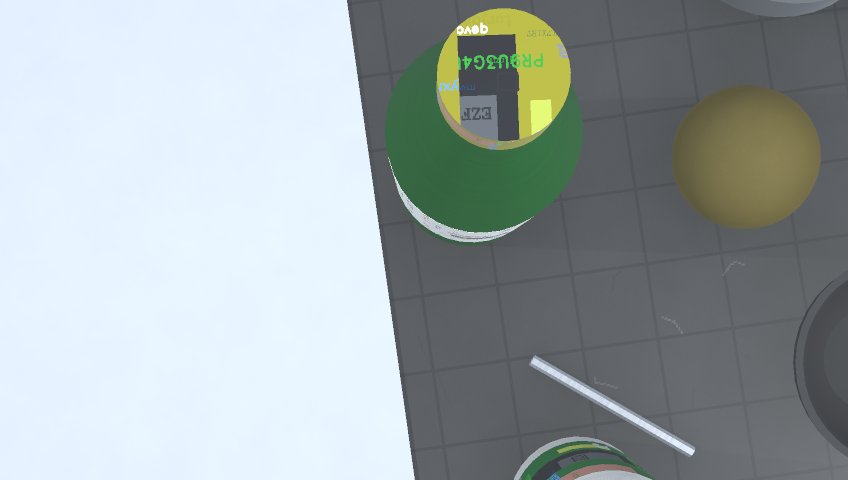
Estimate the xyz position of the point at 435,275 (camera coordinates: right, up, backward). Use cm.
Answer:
(0.5, -1.5, -49.5)

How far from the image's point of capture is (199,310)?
135.8cm

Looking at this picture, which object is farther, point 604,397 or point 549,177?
point 604,397

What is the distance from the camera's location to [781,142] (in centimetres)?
44.1

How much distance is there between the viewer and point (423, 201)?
354 mm

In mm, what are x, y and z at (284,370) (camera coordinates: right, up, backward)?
(-159, -149, -1355)

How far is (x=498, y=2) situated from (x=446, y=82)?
0.244 meters

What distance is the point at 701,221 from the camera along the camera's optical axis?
496 mm

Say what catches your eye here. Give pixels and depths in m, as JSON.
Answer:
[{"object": "bottle", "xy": [484, 128], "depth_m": 0.266}, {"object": "ball", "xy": [746, 157], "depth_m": 0.441}]

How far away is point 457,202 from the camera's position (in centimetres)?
34.3

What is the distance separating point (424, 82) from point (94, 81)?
1113 mm

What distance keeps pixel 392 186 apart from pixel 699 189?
12.6cm

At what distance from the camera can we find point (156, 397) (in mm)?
1354

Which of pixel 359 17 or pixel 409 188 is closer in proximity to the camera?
pixel 409 188

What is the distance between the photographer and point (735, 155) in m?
0.442

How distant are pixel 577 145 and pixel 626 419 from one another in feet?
0.570

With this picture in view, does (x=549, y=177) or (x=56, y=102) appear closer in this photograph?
(x=549, y=177)

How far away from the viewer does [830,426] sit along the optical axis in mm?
474
